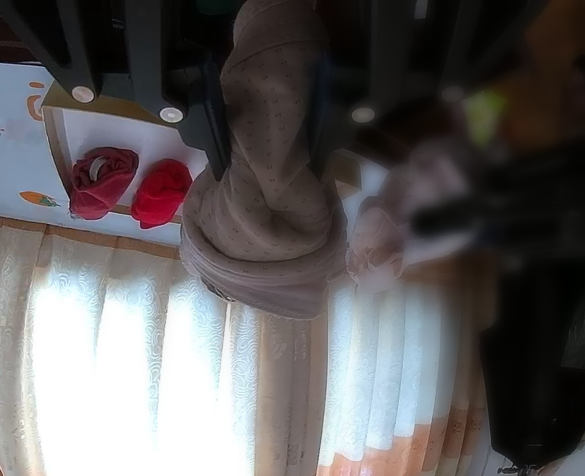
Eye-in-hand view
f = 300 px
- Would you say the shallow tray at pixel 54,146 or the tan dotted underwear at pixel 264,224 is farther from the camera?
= shallow tray
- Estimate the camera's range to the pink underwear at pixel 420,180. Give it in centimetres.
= 16.9
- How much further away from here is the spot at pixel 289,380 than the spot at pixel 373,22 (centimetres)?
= 72.1
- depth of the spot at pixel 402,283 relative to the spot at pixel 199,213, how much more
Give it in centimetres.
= 92.9
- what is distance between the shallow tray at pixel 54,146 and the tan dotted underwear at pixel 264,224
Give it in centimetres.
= 24.7
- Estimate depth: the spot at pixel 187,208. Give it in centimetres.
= 12.2
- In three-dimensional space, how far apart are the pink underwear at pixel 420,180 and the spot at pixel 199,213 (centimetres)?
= 12.9
